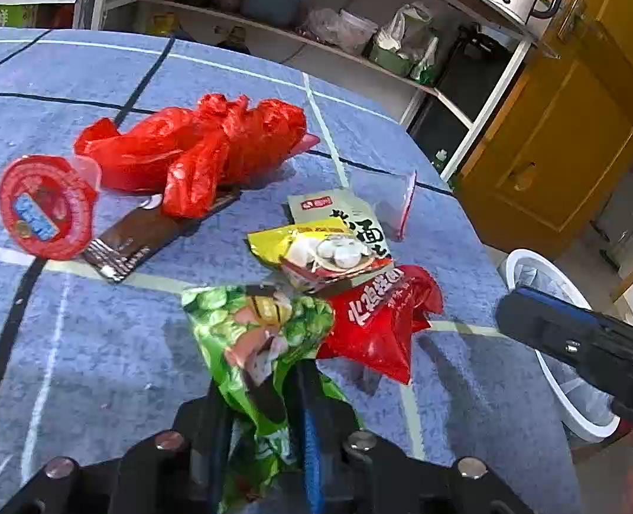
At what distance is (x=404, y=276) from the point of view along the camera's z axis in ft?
0.560

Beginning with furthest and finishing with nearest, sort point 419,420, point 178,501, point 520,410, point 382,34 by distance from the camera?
point 382,34 → point 520,410 → point 419,420 → point 178,501

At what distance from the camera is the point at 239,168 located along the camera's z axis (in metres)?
0.179

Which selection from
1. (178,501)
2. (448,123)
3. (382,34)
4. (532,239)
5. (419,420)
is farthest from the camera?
(532,239)

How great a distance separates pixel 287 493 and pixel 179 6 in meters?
1.117

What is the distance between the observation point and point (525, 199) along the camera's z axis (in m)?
1.193

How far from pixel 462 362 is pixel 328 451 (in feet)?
0.445

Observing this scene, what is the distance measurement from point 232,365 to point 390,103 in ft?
4.502

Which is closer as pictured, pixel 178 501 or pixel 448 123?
pixel 178 501

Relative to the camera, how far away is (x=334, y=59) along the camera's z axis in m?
1.139

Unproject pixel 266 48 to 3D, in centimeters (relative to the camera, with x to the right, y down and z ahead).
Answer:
(-14.5, -70.8, 107.5)

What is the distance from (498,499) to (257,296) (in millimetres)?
85

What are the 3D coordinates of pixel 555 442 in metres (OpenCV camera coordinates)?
(0.159, 0.112, 0.173)

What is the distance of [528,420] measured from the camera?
176 millimetres

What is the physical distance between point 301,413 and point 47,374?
86mm

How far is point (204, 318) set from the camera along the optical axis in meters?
0.100

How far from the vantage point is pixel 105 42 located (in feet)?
0.994

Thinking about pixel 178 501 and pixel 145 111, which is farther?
pixel 145 111

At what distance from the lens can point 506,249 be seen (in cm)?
136.9

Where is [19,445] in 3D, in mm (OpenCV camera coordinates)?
(-89, 58, 72)

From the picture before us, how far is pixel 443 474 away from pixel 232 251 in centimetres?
13.3

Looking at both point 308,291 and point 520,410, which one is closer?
point 308,291

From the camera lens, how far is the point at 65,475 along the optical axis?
0.171 feet
